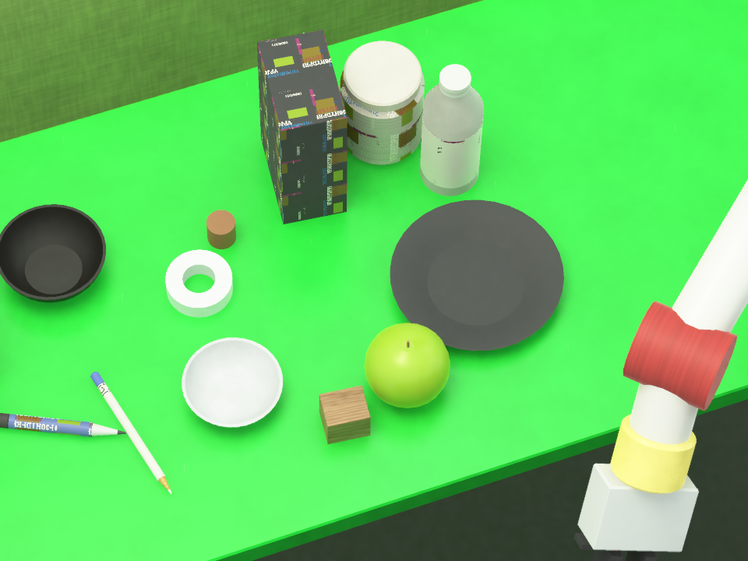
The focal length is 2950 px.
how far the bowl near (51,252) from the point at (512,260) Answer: The point at (512,260) lies at a distance from the bowl near (51,252) of about 0.45 metres.
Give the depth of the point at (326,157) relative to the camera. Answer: The distance from the camera to the point at (326,157) is 2.82 metres.
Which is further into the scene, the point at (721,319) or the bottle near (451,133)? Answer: Of the point at (721,319) and the bottle near (451,133), the more distant from the viewpoint is the bottle near (451,133).
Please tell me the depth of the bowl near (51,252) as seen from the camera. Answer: In camera coordinates, the bowl near (51,252) has a depth of 2.88 metres.
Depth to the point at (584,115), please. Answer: The distance from the camera to the point at (584,115) is 2.97 metres.
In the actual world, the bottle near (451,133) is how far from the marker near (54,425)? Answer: Going straight from the bottle near (451,133) to the marker near (54,425) covers 0.47 metres.
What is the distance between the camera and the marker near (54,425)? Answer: The camera is separated from the marker near (54,425) by 2.78 metres.
